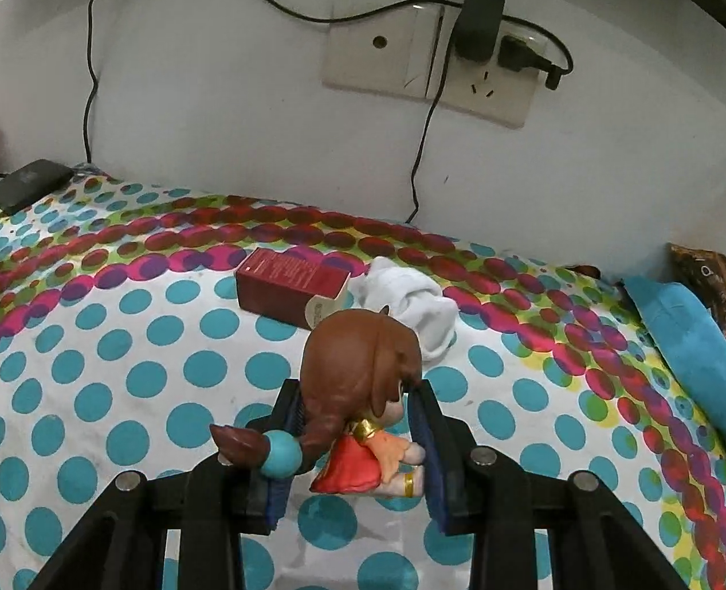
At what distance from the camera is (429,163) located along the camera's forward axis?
0.284 m

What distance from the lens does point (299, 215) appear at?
30.6cm

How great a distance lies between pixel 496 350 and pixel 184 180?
0.335m

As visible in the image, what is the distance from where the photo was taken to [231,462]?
0.218 ft

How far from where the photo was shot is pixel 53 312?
171 millimetres

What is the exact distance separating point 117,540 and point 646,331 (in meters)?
0.378

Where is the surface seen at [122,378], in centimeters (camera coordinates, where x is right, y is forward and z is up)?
(-12.7, 15.2, -4.4)

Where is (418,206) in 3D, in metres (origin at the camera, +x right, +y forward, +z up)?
(0.050, 0.309, 0.080)

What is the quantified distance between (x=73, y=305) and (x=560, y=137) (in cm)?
39.8

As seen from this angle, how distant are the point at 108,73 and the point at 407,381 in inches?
16.74

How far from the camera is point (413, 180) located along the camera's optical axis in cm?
29.6

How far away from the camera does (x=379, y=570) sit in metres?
0.106

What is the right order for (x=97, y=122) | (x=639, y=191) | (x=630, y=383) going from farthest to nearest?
1. (x=97, y=122)
2. (x=639, y=191)
3. (x=630, y=383)

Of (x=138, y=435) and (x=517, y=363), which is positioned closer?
(x=138, y=435)

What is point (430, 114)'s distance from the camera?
0.833 feet

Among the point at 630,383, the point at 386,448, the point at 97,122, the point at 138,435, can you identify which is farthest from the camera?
the point at 97,122

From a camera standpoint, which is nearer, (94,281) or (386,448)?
(386,448)

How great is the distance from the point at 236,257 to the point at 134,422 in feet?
0.470

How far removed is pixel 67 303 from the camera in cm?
18.0

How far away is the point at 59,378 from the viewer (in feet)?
0.457

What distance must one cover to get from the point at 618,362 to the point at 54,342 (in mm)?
394

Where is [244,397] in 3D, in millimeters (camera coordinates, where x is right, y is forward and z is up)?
(-58, 161, -50)

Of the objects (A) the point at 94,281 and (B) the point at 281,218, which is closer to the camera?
(A) the point at 94,281
